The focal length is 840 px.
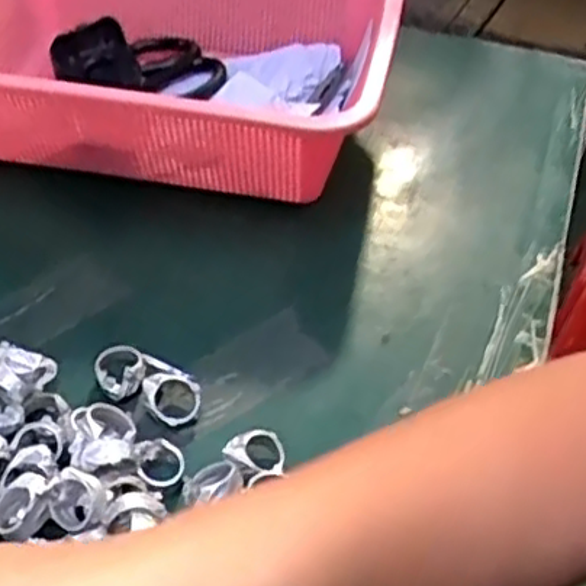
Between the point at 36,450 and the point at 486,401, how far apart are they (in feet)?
0.651

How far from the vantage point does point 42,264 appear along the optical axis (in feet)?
1.650

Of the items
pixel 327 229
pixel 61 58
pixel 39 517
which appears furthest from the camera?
pixel 61 58

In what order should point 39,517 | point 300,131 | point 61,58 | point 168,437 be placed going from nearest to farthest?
point 39,517
point 168,437
point 300,131
point 61,58

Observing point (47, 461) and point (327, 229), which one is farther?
point (327, 229)

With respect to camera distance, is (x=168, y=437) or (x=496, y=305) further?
(x=496, y=305)

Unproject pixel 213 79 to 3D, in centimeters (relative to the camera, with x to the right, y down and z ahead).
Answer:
(-5.4, -14.7, 59.7)

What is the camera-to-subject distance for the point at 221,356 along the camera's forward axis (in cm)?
45.0

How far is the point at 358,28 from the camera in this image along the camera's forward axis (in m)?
0.596

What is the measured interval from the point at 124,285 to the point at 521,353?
8.92 inches

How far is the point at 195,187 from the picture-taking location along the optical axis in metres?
0.540

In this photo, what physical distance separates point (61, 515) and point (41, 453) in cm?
3.2

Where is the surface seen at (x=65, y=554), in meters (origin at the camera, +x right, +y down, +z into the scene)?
(-0.068, 0.079, 0.248)

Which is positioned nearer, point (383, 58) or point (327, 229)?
point (383, 58)

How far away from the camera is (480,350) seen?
468mm

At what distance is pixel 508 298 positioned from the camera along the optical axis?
49.2 centimetres

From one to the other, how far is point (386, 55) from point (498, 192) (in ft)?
0.412

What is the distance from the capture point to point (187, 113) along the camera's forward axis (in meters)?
0.474

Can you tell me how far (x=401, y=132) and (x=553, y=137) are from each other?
112 millimetres

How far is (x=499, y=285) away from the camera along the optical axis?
50.0 centimetres

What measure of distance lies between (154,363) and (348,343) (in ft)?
0.351

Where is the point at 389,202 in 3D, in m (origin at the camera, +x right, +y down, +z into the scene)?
(0.062, -0.058, 0.551)

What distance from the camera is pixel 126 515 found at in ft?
1.142
